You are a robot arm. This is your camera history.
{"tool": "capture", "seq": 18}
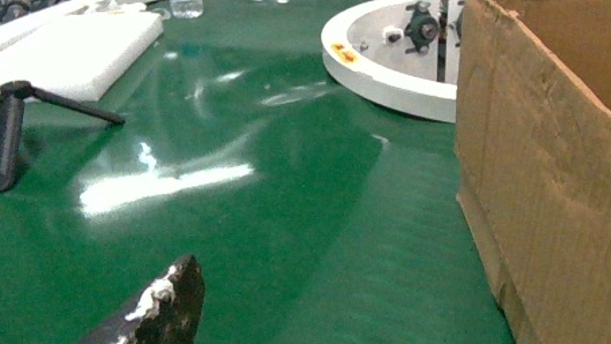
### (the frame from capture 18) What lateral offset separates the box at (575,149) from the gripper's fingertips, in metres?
0.078 right

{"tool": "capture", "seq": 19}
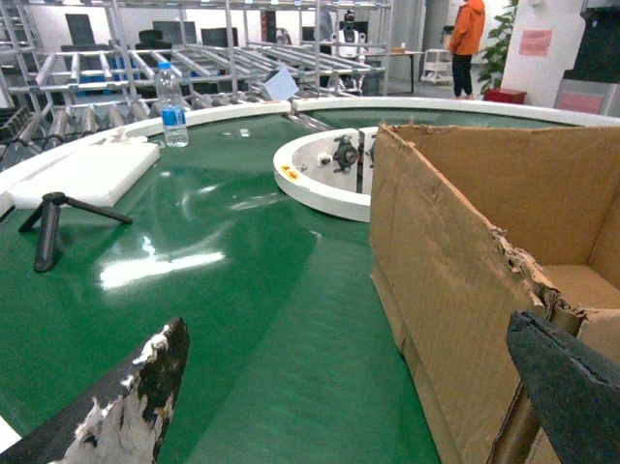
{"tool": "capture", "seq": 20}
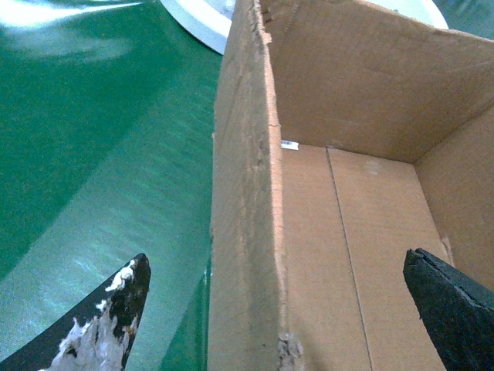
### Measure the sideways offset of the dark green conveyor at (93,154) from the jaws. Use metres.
0.184 left

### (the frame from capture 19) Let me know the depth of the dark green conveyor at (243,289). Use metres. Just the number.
0.502

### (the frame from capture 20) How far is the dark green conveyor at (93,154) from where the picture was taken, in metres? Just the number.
0.344

